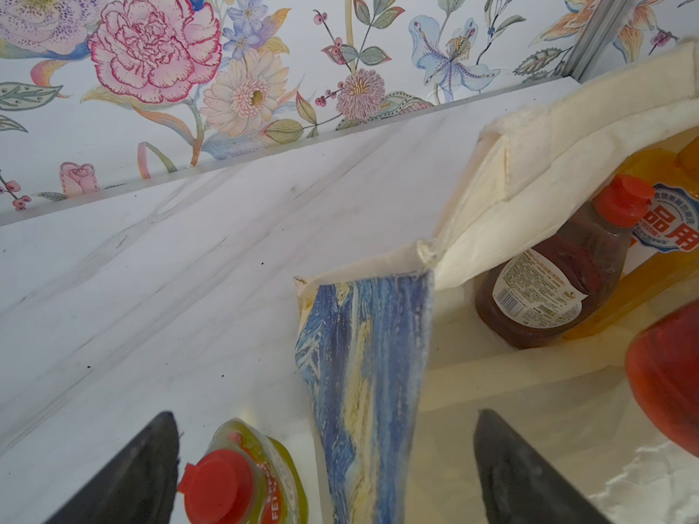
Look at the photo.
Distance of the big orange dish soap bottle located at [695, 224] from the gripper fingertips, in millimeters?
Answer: 295 mm.
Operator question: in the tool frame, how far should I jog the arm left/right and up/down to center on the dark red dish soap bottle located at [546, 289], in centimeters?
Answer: Right 18.9 cm, down 8.9 cm.
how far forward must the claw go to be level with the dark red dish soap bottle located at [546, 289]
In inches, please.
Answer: 7.4 in.
